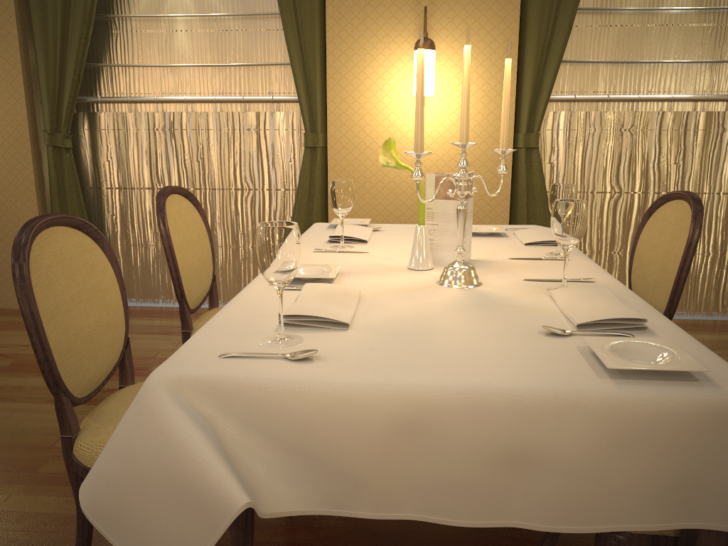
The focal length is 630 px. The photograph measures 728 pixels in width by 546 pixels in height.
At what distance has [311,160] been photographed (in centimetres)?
380

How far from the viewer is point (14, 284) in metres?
1.33

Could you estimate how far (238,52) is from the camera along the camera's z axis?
12.7 feet

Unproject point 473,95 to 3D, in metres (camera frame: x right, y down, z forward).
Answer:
(0.63, -1.01, 3.60)

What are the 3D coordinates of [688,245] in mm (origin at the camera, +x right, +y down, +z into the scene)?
(992, -84, 1928)

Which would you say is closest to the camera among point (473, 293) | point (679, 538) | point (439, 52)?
point (679, 538)

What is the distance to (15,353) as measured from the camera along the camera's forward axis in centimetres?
331

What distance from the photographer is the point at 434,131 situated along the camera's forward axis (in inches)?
144

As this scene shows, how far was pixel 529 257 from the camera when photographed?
2.01 metres

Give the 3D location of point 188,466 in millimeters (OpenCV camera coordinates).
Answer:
(-265, 291, 952)

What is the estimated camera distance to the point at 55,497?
202cm

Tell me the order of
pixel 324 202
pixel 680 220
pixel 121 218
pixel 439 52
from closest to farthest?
pixel 680 220 → pixel 439 52 → pixel 324 202 → pixel 121 218

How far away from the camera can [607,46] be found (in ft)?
12.2

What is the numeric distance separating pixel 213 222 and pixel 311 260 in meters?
2.29

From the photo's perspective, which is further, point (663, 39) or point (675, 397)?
point (663, 39)

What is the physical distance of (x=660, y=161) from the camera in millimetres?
3769

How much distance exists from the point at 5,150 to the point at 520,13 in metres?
3.20

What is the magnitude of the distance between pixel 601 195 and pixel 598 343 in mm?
2957

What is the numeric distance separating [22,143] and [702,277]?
4.27 m

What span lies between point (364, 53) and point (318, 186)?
809 mm

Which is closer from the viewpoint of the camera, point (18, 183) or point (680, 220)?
point (680, 220)

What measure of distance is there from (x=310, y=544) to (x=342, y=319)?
0.85 m

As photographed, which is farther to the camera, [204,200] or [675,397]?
[204,200]
